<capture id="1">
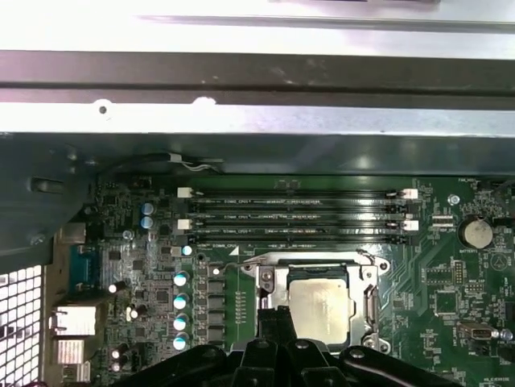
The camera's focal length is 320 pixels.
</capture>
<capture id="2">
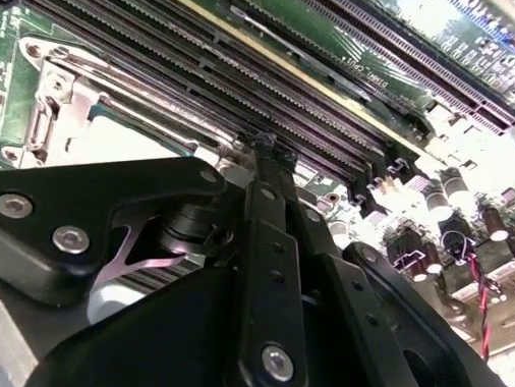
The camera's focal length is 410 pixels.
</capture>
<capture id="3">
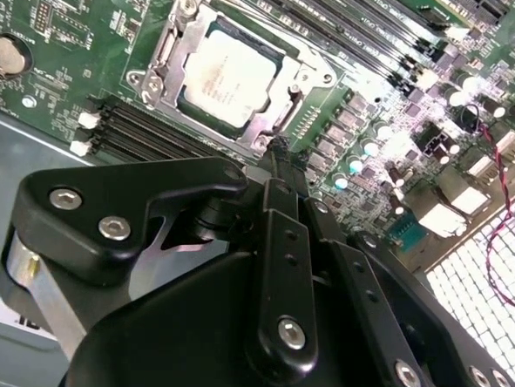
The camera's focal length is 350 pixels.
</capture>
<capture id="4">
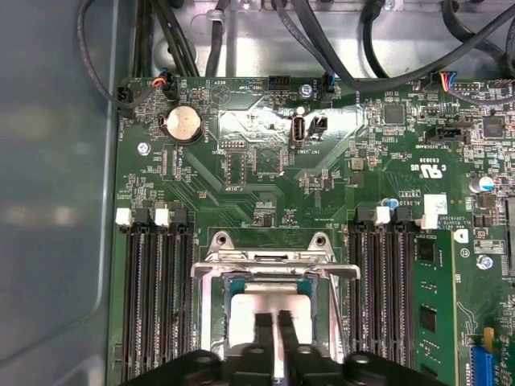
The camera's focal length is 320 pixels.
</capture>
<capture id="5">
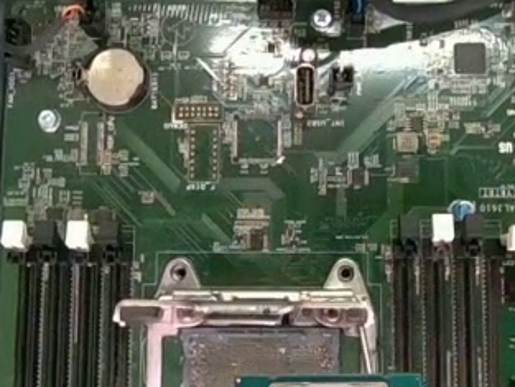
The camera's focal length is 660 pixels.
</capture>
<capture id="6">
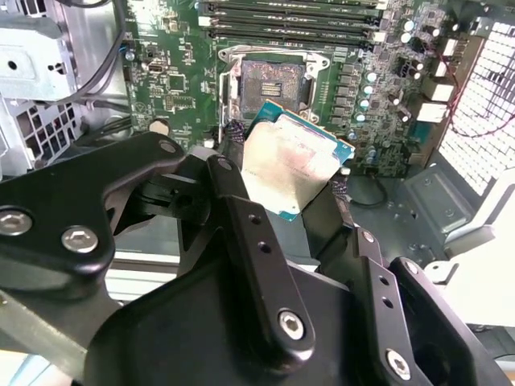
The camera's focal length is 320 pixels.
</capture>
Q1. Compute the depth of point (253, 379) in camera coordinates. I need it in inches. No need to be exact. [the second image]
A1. 2

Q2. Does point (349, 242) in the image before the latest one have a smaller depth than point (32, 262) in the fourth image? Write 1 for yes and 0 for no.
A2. 0

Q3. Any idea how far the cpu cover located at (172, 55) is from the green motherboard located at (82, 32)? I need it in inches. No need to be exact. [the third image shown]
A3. 2

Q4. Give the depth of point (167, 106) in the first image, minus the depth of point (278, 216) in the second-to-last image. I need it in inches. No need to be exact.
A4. -6

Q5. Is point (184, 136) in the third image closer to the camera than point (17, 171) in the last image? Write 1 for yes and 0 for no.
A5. 1

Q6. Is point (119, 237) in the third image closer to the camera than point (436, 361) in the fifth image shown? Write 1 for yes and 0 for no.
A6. 1

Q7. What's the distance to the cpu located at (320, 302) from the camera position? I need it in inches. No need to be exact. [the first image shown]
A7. 8

